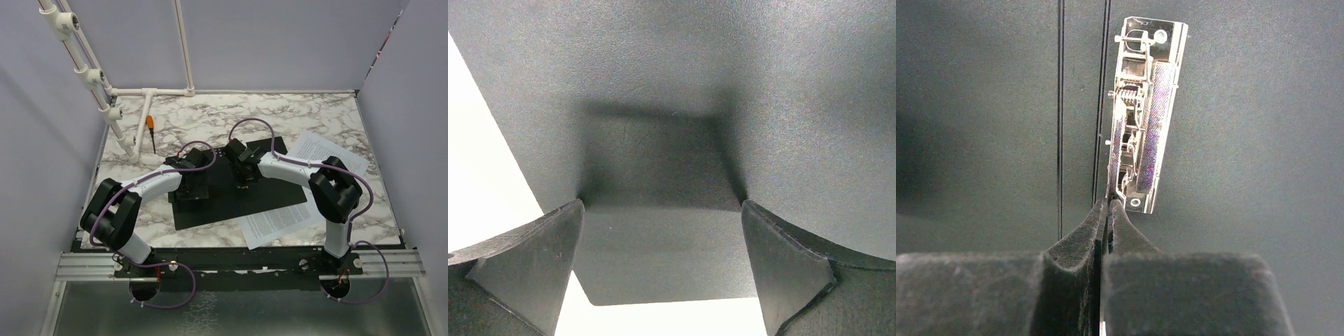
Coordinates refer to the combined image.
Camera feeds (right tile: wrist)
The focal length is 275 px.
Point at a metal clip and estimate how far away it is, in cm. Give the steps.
Location: (1142, 116)
Edges: (1113, 110), (1170, 119)
Size in pixels = √((1170 − 1113)² + (119 − 110)²) = 58 px
Actual size ≈ 2.9 cm
Distance = focal length × actual size ÷ size in pixels = 275 × 2.9 ÷ 58 = 13.8 cm
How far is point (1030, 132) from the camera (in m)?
0.143
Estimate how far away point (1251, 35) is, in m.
0.120
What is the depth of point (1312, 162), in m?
0.148
